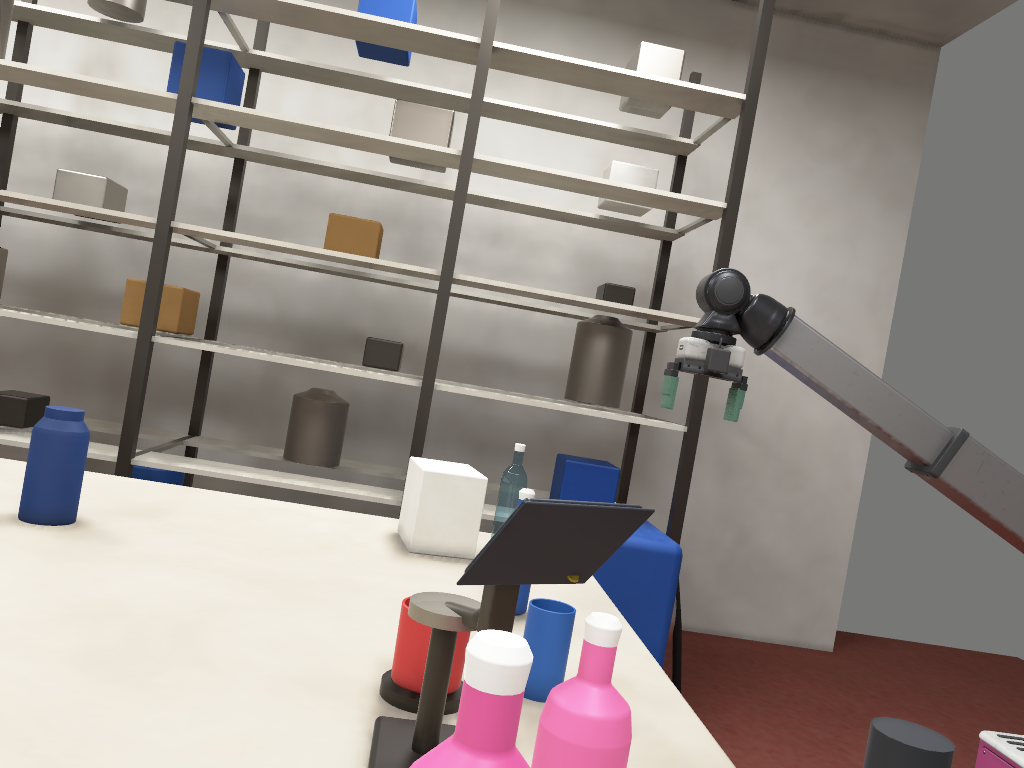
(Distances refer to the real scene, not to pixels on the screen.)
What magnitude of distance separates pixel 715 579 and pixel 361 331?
7.717ft

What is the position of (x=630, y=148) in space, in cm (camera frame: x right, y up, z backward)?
(63.6, 126.5, -455.0)

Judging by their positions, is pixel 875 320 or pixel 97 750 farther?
pixel 875 320

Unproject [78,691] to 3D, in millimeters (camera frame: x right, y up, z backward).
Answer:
(-512, -363, -1001)

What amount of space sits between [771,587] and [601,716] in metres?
4.304

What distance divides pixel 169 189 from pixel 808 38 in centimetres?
350.4

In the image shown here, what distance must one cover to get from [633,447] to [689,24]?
2347mm

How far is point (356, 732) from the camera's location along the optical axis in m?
1.020

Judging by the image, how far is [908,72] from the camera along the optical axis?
4686 mm

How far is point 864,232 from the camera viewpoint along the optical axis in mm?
4690

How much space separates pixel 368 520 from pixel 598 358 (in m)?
1.321

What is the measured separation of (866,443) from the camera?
472.9 cm

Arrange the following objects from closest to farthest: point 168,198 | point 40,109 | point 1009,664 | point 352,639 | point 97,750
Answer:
1. point 97,750
2. point 352,639
3. point 168,198
4. point 40,109
5. point 1009,664

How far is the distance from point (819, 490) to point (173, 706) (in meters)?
4.271

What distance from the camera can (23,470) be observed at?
2.156 meters

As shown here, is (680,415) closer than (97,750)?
No

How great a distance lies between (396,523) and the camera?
2.303 metres

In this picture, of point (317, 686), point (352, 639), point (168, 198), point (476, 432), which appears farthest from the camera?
point (476, 432)

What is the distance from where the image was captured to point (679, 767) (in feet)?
3.537

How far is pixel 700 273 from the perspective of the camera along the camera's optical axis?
181.42 inches

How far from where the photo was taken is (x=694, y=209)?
10.504 feet

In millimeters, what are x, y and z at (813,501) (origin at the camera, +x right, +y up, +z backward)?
(1676, -653, -4710)

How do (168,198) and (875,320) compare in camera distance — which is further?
(875,320)
